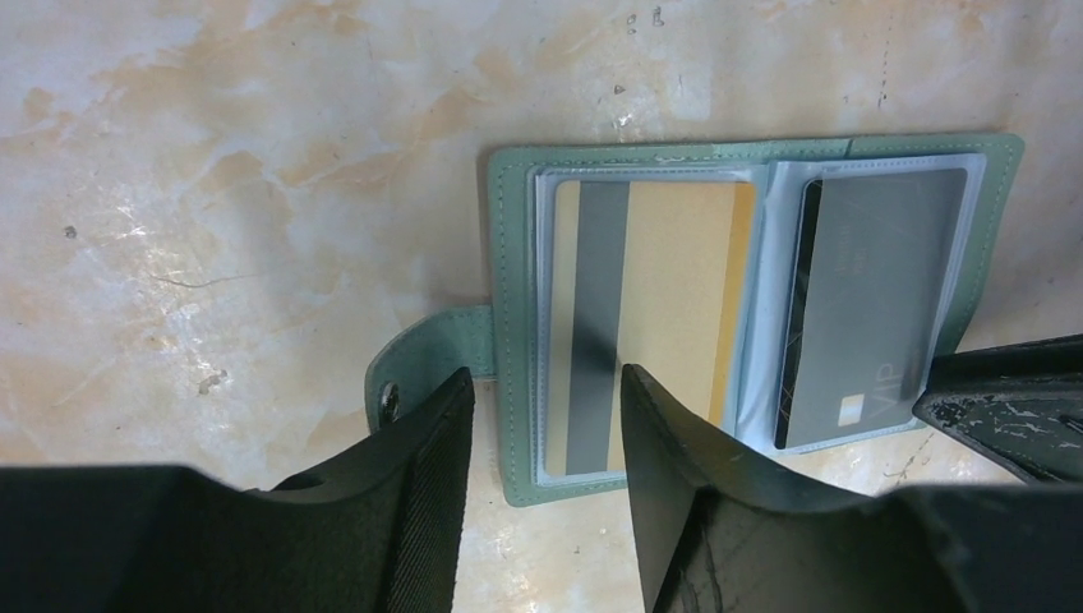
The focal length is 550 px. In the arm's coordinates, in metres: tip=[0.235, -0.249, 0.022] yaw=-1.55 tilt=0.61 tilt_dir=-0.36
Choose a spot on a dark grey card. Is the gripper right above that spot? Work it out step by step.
Dark grey card: at (878, 220)
Spot straight below the gripper: (549, 376)
Gap right in the picture ≈ 0.098 m
Gap up in the picture ≈ 0.040 m
Picture right, in the arm's axes = (cos(yaw), sin(yaw)) = (cos(-1.55), sin(-1.55)) = (0.021, -1.000)
Picture up, in the arm's axes = (-sin(yaw), cos(yaw)) = (1.000, 0.021)
Move = gap right × picture right + gap up × picture up = 0.098 × (0.021, -1.000) + 0.040 × (1.000, 0.021) = (0.042, -0.097) m
New position = tip + move = (0.235, -0.249) + (0.042, -0.097) = (0.277, -0.346) m
Length of the move = √(0.042² + (-0.097)²) = 0.106 m
Lined up (within 0.02 m)? 0.106 ≥ 0.02, so no
